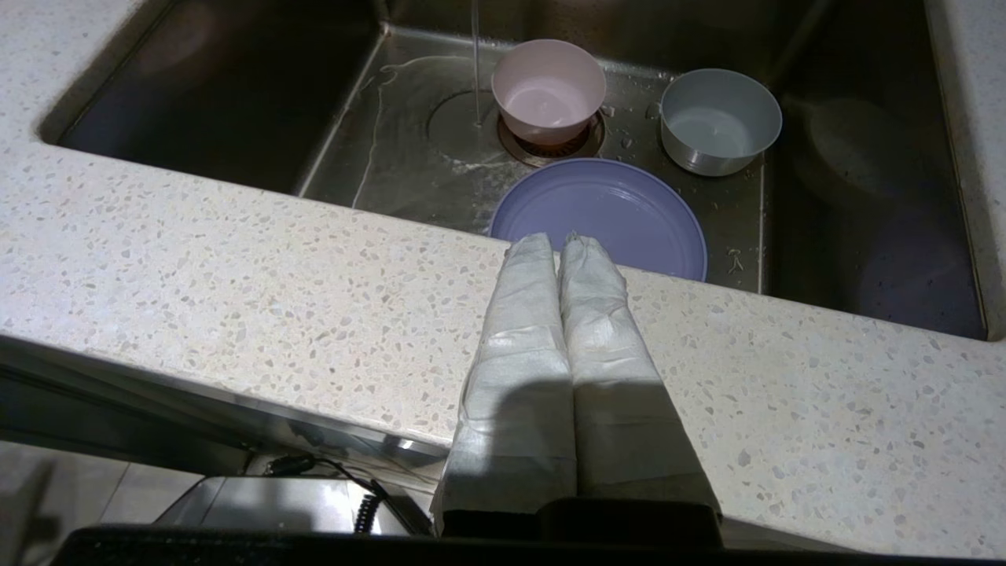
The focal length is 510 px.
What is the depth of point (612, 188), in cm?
51.4
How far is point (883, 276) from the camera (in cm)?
33.1
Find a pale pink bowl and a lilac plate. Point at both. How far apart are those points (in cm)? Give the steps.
Pale pink bowl: at (550, 87), depth ≈ 57.9 cm
Lilac plate: at (592, 197), depth ≈ 51.1 cm
Gap across the image ≈ 14.3 cm
Depth gap = 57.9 - 51.1 = 6.8 cm
Straight-line distance = √(gap across the image² + depth gap²) = √(14.3² + 6.8²) = 15.8 cm
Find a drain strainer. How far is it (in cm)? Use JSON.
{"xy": [532, 154], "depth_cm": 56.5}
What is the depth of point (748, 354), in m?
0.215
